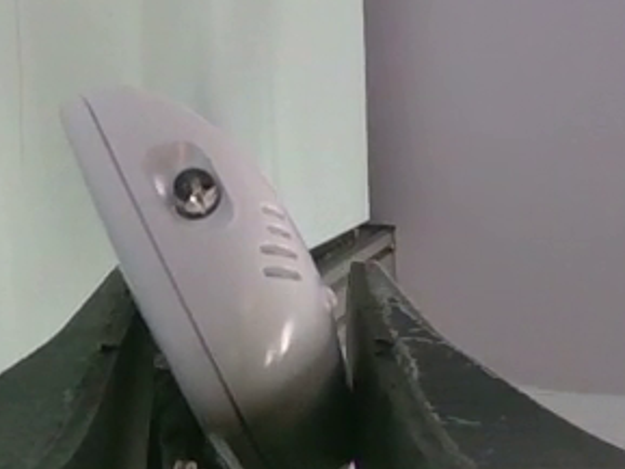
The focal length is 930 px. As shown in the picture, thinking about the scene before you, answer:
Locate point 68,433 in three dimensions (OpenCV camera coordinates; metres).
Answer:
(-0.022, 0.018, 0.085)

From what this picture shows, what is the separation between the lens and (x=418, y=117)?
796mm

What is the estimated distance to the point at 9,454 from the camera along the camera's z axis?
76 millimetres

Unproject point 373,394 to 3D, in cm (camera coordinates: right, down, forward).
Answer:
(0.7, 1.9, 11.4)

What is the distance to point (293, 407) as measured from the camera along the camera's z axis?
118 millimetres

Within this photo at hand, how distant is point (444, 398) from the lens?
0.095 meters

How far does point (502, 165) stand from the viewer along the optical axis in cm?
77.7

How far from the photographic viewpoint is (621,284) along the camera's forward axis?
762 millimetres

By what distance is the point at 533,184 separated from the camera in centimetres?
77.2

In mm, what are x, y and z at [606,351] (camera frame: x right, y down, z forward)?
(238, 94, 779)

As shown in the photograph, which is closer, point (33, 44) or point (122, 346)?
point (122, 346)

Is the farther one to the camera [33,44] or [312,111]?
[312,111]

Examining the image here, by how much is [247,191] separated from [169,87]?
377 mm

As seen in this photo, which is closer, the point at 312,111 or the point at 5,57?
the point at 5,57

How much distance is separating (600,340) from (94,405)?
734mm

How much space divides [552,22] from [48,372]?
70.0 centimetres

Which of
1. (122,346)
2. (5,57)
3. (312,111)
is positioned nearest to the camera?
(122,346)

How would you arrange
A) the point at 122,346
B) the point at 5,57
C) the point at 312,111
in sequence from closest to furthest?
the point at 122,346 → the point at 5,57 → the point at 312,111

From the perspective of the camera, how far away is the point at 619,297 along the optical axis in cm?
76.6

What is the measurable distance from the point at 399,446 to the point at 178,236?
0.035 m

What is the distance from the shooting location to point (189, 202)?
0.370ft

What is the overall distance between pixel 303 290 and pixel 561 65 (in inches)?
26.40

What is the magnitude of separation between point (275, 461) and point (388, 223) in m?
0.709
